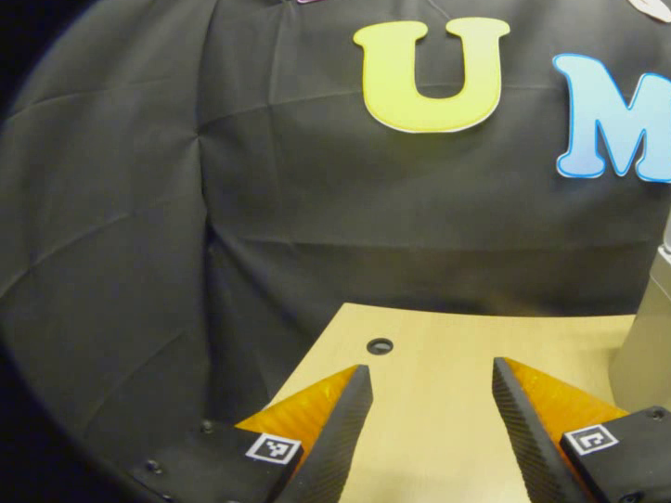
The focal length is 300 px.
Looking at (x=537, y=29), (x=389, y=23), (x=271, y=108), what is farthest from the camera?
(x=271, y=108)

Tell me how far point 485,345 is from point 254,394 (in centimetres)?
87.4

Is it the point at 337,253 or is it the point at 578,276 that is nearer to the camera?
the point at 578,276

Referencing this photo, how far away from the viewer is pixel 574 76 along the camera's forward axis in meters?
0.309

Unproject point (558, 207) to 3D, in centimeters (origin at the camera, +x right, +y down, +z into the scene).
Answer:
(39.2, -8.9, 41.7)

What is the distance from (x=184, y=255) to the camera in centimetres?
76.2

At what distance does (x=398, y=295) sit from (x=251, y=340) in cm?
59.0

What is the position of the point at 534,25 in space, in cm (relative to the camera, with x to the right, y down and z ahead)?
(31.3, -47.2, 29.2)

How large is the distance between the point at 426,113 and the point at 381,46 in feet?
0.592

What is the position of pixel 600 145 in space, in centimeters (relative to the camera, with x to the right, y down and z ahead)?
(45.8, -22.0, 34.0)

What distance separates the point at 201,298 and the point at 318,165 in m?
0.556

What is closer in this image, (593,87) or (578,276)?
(593,87)

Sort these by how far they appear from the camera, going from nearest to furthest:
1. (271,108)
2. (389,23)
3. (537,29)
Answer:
(537,29) → (389,23) → (271,108)

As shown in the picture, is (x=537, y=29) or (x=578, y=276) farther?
(x=578, y=276)

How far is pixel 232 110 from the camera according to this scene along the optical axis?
0.643m

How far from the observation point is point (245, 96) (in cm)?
60.8

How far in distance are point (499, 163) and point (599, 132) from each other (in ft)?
0.705

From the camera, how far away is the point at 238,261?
84.5 centimetres

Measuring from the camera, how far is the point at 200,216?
31.15 inches

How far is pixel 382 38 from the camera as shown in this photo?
0.421 meters

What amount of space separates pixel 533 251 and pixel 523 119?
285 millimetres

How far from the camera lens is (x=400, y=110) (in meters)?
0.477

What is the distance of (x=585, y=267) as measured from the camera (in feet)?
1.414
